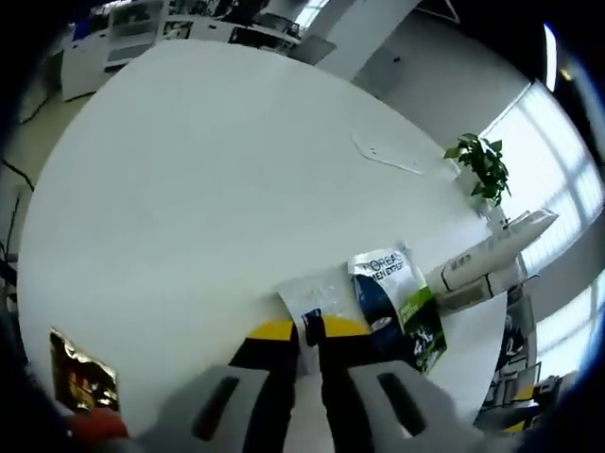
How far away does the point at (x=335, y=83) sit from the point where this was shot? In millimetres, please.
It's 570 mm away.

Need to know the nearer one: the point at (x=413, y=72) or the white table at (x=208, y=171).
Going with the white table at (x=208, y=171).

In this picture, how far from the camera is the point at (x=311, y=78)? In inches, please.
Close to 18.4 in.

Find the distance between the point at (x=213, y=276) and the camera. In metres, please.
Roughly 0.115 m.

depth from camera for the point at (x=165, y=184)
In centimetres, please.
Roughly 12.7 cm from the viewpoint.

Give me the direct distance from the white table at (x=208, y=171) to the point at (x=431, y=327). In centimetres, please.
About 27.7 cm apart.

